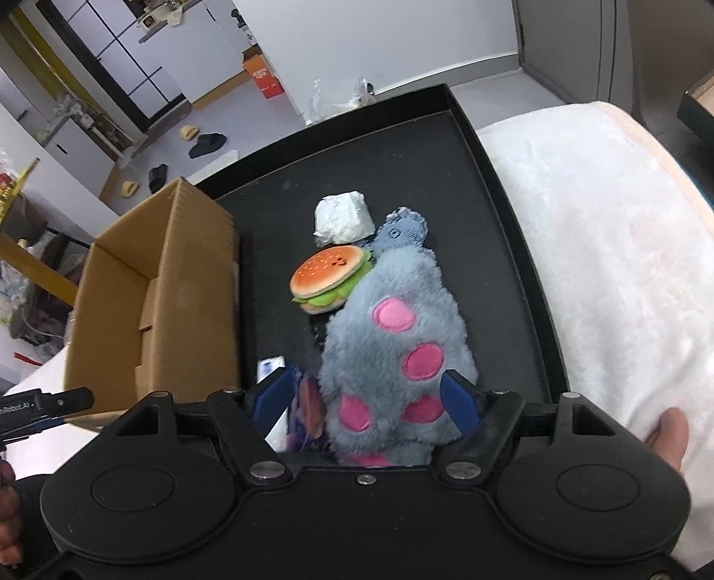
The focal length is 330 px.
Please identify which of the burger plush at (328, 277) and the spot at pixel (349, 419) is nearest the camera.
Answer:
spot at pixel (349, 419)
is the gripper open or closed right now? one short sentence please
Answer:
the gripper is open.
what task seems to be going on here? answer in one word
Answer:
sorting
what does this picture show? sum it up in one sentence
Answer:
a gripper is held over a black tray with a fuzzy grey-blue plush with pink spots, a toy burger and a few other small items, next to an open cardboard box.
